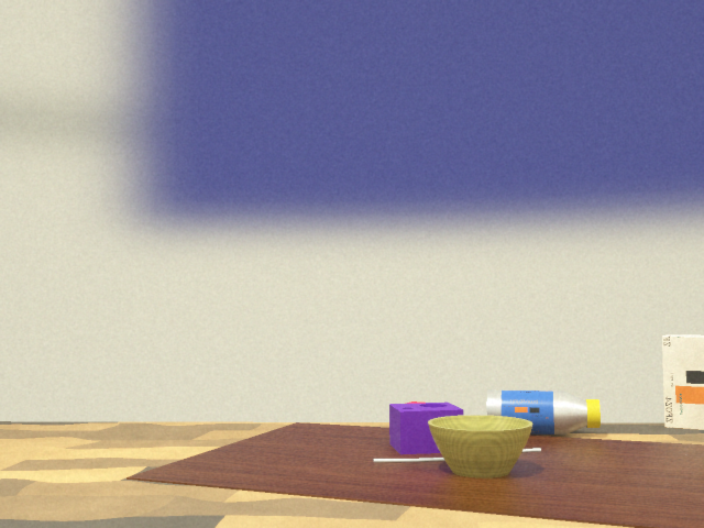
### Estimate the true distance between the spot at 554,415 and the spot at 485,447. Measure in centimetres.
22

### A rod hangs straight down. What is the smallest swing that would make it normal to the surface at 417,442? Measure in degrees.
90

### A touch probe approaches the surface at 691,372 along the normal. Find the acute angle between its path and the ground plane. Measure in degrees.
0

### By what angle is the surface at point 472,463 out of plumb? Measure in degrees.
30

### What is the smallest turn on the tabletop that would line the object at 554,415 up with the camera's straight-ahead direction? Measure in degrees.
77

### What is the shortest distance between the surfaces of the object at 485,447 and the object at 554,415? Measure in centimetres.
13

